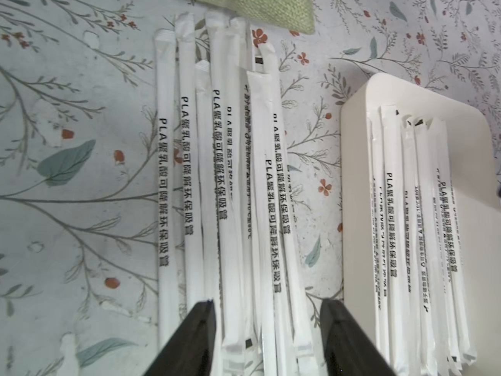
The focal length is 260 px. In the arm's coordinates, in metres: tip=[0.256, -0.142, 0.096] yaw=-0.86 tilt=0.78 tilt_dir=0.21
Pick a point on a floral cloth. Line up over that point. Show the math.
Floral cloth: pixel (40, 267)
Where the gripper would land: (219, 274)
Error right in the picture ≈ -0.094 m
Error up in the picture ≈ 0.010 m
Picture right, in the arm's axes = (cos(yaw), sin(yaw)) = (cos(-0.86), sin(-0.86)) = (0.652, -0.758)
Picture up, in the arm's axes = (-sin(yaw), cos(yaw)) = (0.758, 0.652)
Move = error right × picture right + error up × picture up = -0.094 × (0.652, -0.758) + 0.010 × (0.758, 0.652) = (-0.054, 0.078) m
New position = tip + move = (0.256, -0.142) + (-0.054, 0.078) = (0.202, -0.064) m
Length of the move = √((-0.054)² + 0.078²) = 0.095 m
Lined up before the move (within 0.02 m)? 0.095 ≥ 0.02, so no
